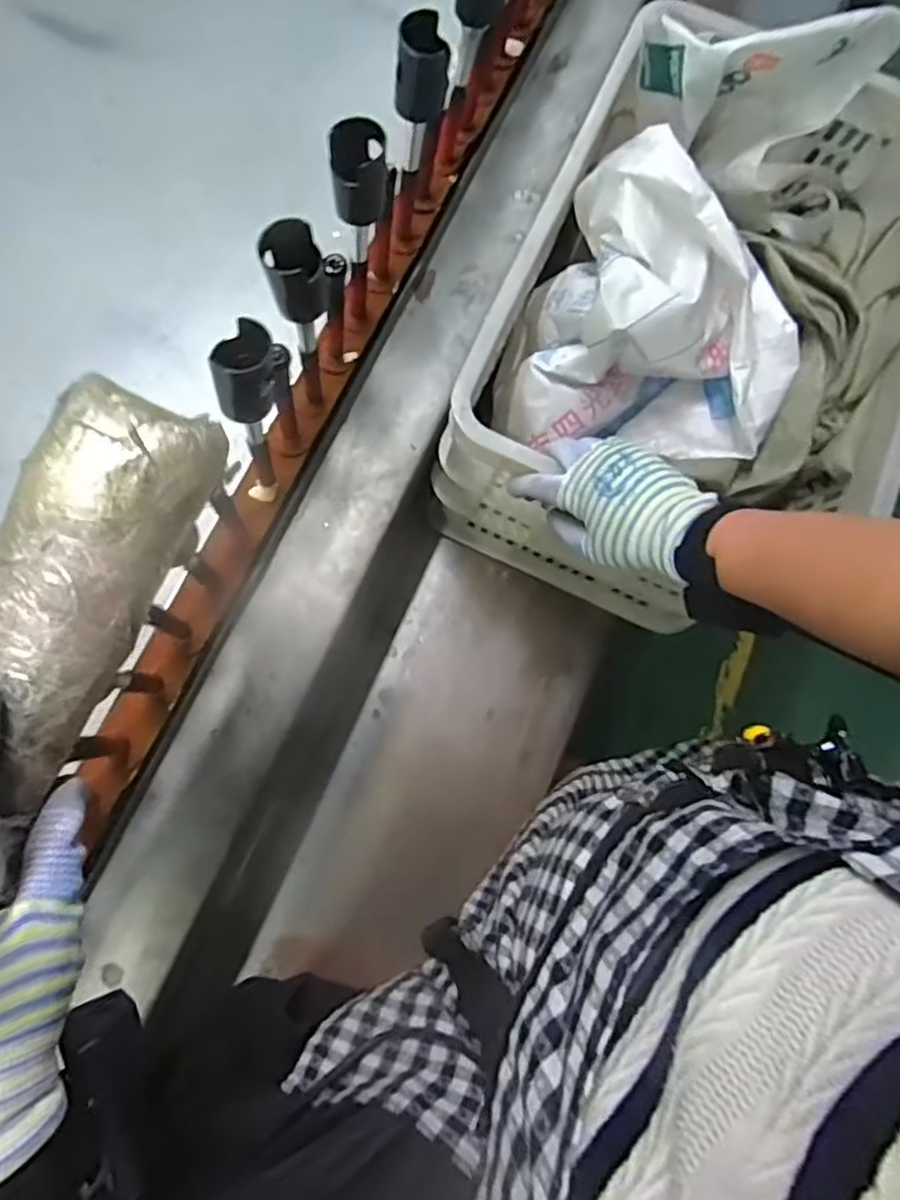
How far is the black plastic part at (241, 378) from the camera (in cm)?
47.1
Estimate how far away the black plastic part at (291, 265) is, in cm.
49.4
